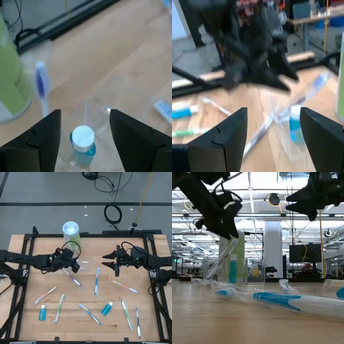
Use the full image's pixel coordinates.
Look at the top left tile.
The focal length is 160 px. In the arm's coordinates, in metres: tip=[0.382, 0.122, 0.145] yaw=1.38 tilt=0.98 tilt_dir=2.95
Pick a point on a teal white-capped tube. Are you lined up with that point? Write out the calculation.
Teal white-capped tube: at (82, 140)
Spot straight below the gripper: (80, 139)
Offset right in the image ≈ 0.002 m
Offset up in the image ≈ -0.001 m
Image right, in the arm's axes = (cos(yaw), sin(yaw)) = (cos(1.38), sin(1.38)) = (0.190, 0.982)
Image up, in the arm's axes = (-sin(yaw), cos(yaw)) = (-0.982, 0.190)
Move = offset right × image right + offset up × image up = 0.002 × (0.190, 0.982) + (-0.001) × (-0.982, 0.190) = (0.001, 0.002) m
Target = tip + move = (0.382, 0.122) + (0.001, 0.002) = (0.383, 0.124) m
Distance to move = √(0.001² + 0.002²) = 0.002 m
Lined up (within 0.02 m)? 0.002 < 0.02, so yes
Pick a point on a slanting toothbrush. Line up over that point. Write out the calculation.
Slanting toothbrush: at (41, 85)
Spot straight below the gripper: (80, 139)
Offset right in the image ≈ -0.035 m
Offset up in the image ≈ 0.031 m
Image right, in the arm's axes = (cos(yaw), sin(yaw)) = (cos(1.38), sin(1.38)) = (0.190, 0.982)
Image up, in the arm's axes = (-sin(yaw), cos(yaw)) = (-0.982, 0.190)
Move = offset right × image right + offset up × image up = -0.035 × (0.190, 0.982) + 0.031 × (-0.982, 0.190) = (-0.037, -0.028) m
Target = tip + move = (0.382, 0.122) + (-0.037, -0.028) = (0.345, 0.094) m
Distance to move = √((-0.037)² + (-0.028)²) = 0.046 m
Lined up before moving (within 0.02 m)? 0.046 ≥ 0.02, so no
